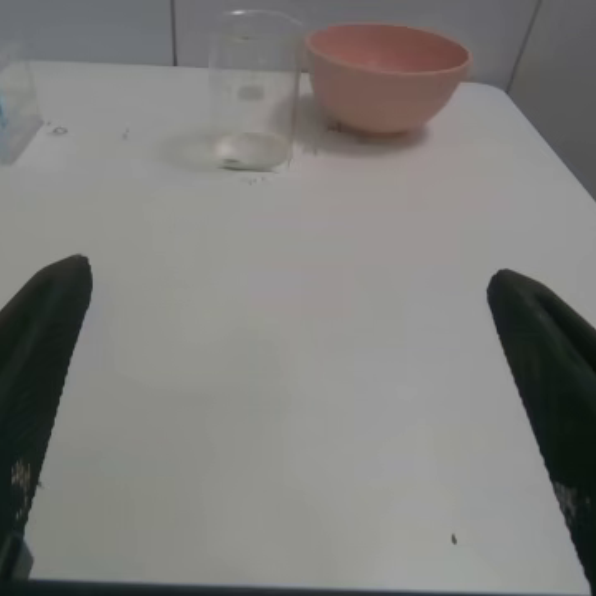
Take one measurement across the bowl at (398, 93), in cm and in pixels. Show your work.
Actual size ≈ 12.8 cm
Edge pixels: (312, 78), (464, 78)
Apparent size = 464 − 312 = 152 px
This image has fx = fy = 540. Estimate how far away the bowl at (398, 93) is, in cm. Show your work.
Depth = focal length × actual size ÷ apparent size = 540 × 12.8 ÷ 152 = 45.5 cm
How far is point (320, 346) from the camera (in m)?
0.301
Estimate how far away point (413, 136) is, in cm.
51.6
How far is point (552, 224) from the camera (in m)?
0.406
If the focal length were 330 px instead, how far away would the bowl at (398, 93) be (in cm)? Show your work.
Depth = focal length × actual size ÷ apparent size = 330 × 12.8 ÷ 152 = 27.8 cm
